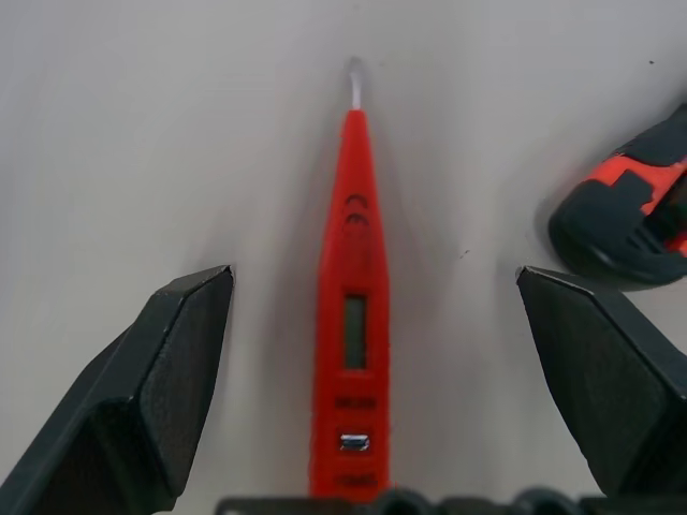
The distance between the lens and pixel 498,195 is 4.5 in.
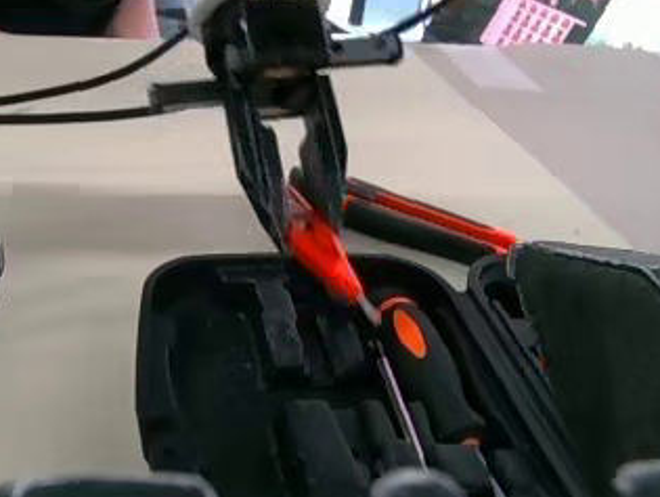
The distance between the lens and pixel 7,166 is 18.2 in.
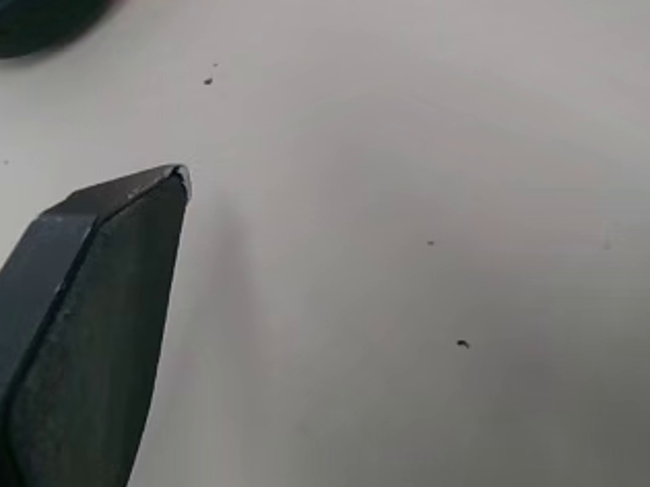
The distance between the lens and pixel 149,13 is 6.0 in.
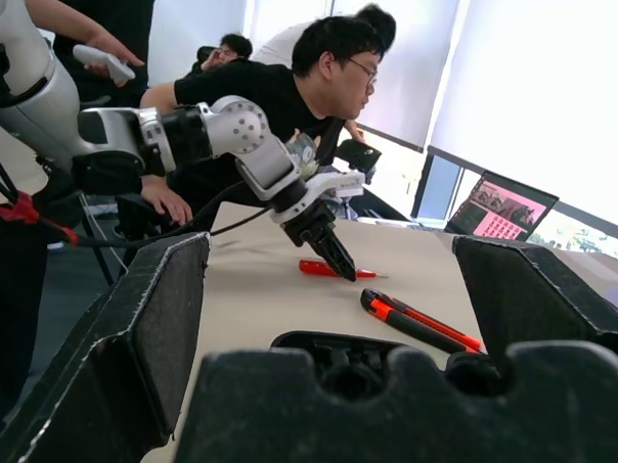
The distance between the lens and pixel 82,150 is 13.8 in.
